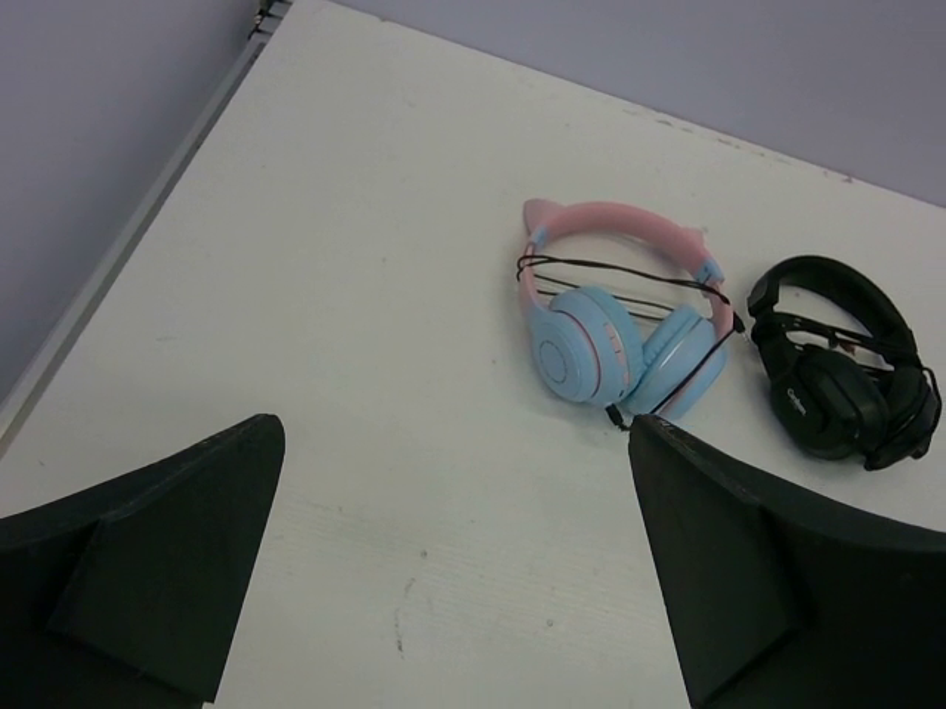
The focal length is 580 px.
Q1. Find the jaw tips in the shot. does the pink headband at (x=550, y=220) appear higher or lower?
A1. higher

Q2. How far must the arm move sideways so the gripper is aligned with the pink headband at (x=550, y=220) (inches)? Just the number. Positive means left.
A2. -3

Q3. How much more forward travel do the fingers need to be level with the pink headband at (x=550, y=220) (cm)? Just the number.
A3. 32

